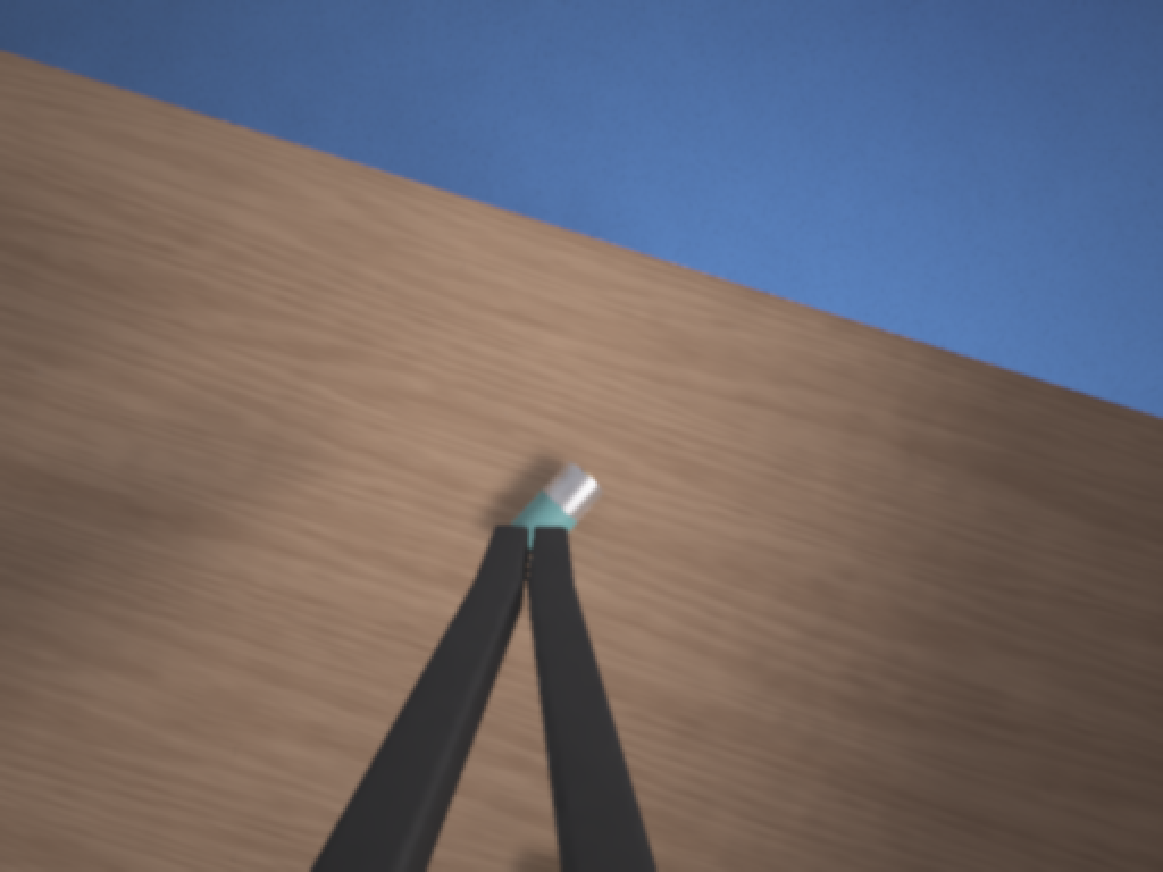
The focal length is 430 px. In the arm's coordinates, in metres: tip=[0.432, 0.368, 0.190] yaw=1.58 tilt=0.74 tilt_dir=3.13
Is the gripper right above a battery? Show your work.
Battery: at (562, 500)
Spot straight below the gripper: (549, 518)
Gap right in the image: about 0.006 m
Gap up in the image: about 0.009 m
Image right, in the arm's axes = (cos(yaw), sin(yaw)) = (cos(1.58), sin(1.58)) = (-0.009, 1.000)
Image up, in the arm's axes = (-sin(yaw), cos(yaw)) = (-1.000, -0.009)
Move = gap right * image right + gap up * image up = 0.006 * (-0.009, 1.000) + 0.009 * (-1.000, -0.009) = (-0.009, 0.006) m
New position = tip + move = (0.432, 0.368) + (-0.009, 0.006) = (0.423, 0.374) m
Length of the move = sqrt((-0.009)^2 + 0.006^2) = 0.011 m
Lined up (within 0.02 m)? 0.011 < 0.02, so yes
